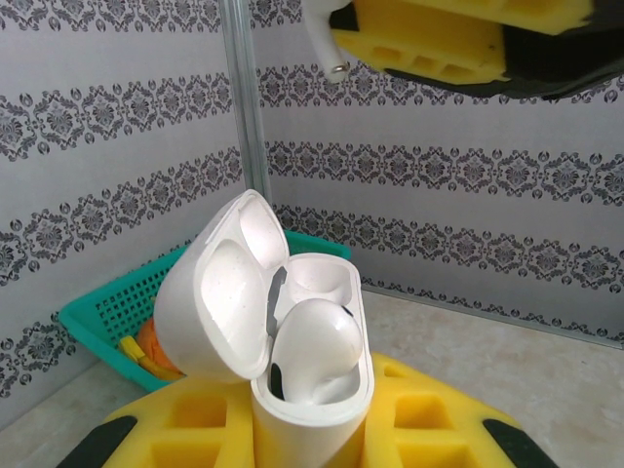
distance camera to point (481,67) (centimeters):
11
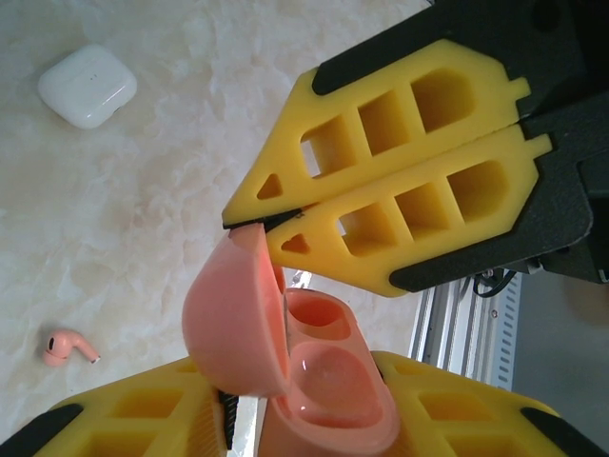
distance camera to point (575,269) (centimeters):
10
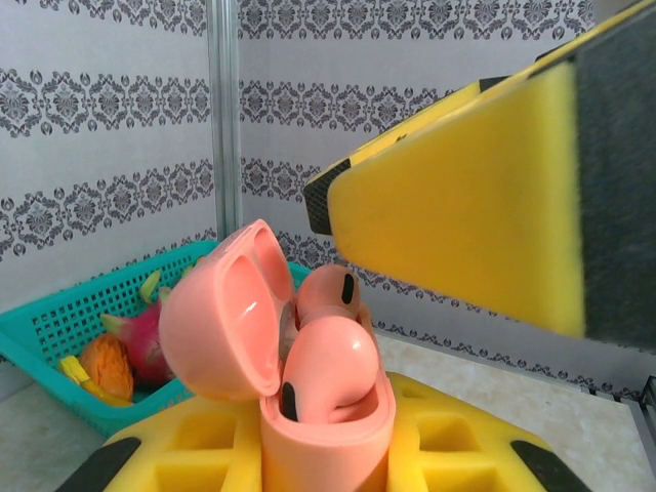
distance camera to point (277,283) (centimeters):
9
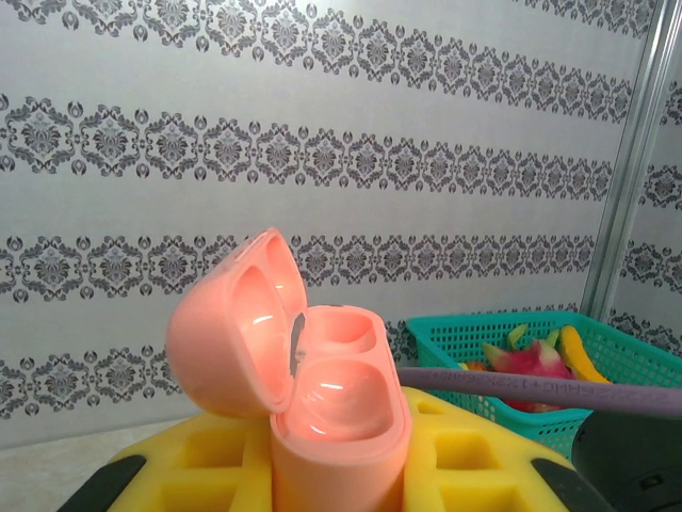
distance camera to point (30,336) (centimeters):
44
